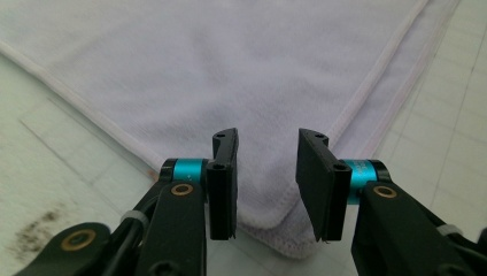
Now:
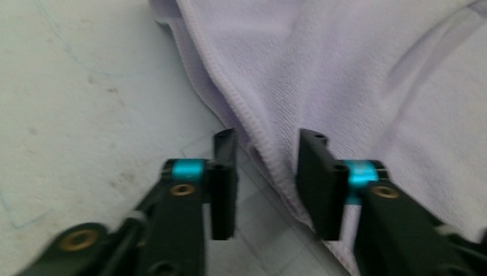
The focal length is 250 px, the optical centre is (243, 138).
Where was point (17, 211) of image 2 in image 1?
out of view
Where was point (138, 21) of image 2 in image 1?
out of view
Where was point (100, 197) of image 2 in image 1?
out of view
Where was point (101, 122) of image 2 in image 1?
out of view
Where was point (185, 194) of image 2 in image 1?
on the gripper
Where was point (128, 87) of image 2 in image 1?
out of view
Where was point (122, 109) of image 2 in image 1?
out of view
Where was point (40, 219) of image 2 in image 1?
out of view
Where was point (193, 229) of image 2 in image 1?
on the gripper
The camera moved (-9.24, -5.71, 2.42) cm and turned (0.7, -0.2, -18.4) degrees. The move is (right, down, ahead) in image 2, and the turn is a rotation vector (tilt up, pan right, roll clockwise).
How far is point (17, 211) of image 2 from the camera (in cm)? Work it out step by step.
In image 1: out of view, so can't triangulate
Estimated depth ≈ 10.0 cm
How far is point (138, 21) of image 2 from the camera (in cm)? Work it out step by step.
In image 1: out of view, so can't triangulate
Estimated depth ≈ 17.1 cm
